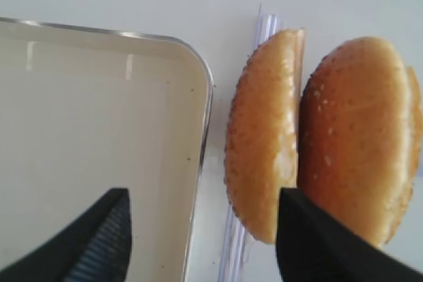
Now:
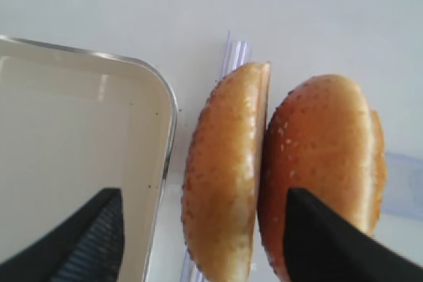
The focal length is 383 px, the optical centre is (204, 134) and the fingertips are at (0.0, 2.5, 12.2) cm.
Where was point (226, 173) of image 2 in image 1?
[267, 130]
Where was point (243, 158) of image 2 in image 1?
[284, 115]
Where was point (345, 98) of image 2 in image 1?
[380, 56]
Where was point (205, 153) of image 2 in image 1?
[246, 114]
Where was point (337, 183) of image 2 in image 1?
[375, 135]
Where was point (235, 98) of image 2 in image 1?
[273, 61]
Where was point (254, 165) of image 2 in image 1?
[294, 121]
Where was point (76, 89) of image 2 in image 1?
[111, 69]
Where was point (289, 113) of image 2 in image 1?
[324, 76]
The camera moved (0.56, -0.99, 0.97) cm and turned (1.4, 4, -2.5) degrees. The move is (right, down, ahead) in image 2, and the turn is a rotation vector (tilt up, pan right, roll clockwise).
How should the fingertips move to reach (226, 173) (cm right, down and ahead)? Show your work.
Match in image 1: (267, 130)
Lens distortion: small
With the camera's turn undone = (267, 130) rotated by (-1.4, -4, 2.5) degrees = (240, 142)
Shift in y = 142 - 173 = -31 px
Pixels from centre = 142 - 134 = 8 px
Depth = (focal length * move down - pixels from centre * move ahead) / shift = (383 * (-0.99) - 8 * 0.97) / (-31) = (-379.17 - 7.76) / (-31) = -386.93 / (-31) = 12.5 cm
Right of the camera = (x - centre x) * depth / focal length = (226 - 204) * 12.5 / 383 = 0.7 cm
Down from the camera = (y - centre y) * depth / focal length = (173 - 134) * 12.5 / 383 = 1.3 cm
Offset = (right, down, depth) - fingertips = (0.7, 1.3, 12.5) - (0.0, 2.5, 12.2) = (0.7, -1.2, 0.3) cm
Between the fingers? maybe
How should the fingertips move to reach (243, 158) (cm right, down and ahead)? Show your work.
Match in image 1: (284, 115)
Lens distortion: small
With the camera's turn undone = (284, 115) rotated by (-1.4, -4, 2.5) degrees = (257, 127)
Shift in y = 127 - 158 = -31 px
Pixels from centre = 127 - 134 = -7 px
Depth = (focal length * move down - pixels from centre * move ahead) / shift = (383 * (-0.99) - (-7) * 0.97) / (-31) = (-379.17 - (-6.79)) / (-31) = -372.38 / (-31) = 12.0 cm
Right of the camera = (x - centre x) * depth / focal length = (243 - 204) * 12.0 / 383 = 1.2 cm
Down from the camera = (y - centre y) * depth / focal length = (158 - 134) * 12.0 / 383 = 0.8 cm
Offset = (right, down, depth) - fingertips = (1.2, 0.8, 12.0) - (0.0, 2.5, 12.2) = (1.2, -1.7, -0.2) cm
Between the fingers? maybe
